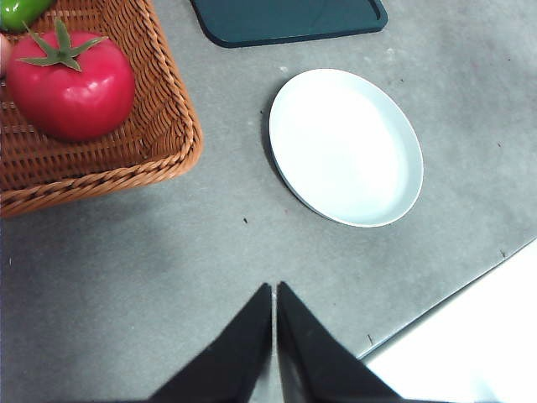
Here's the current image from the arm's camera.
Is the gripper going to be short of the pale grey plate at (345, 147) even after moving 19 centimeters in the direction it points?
yes
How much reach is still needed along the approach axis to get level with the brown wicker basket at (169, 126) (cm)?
20.3 centimeters
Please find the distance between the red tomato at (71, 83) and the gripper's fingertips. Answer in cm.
21.7 centimeters
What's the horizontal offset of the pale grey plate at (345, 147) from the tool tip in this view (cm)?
right 7.7 centimeters
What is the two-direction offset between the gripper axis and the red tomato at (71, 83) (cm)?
left 13.5 centimeters / up 5.6 centimeters
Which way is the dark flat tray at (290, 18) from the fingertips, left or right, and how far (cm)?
right 1.8 centimeters
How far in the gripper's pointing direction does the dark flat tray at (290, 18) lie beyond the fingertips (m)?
0.403 meters
